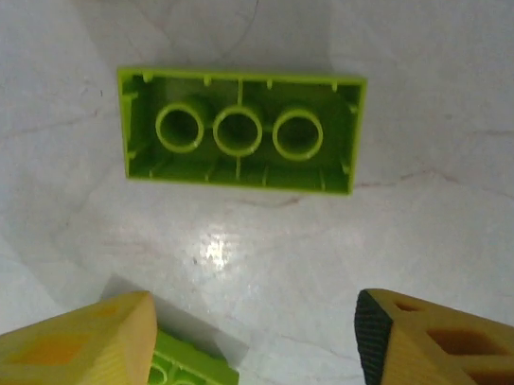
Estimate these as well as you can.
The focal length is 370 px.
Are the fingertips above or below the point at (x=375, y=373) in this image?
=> In the image, the fingertips are above the point at (x=375, y=373).
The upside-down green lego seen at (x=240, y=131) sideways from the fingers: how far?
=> Estimate: 0.4 cm left.
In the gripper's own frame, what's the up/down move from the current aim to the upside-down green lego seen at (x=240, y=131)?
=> About 3.4 cm up.
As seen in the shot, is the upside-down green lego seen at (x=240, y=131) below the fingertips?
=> No.
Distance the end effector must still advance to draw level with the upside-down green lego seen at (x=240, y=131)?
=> Roughly 3.5 cm.
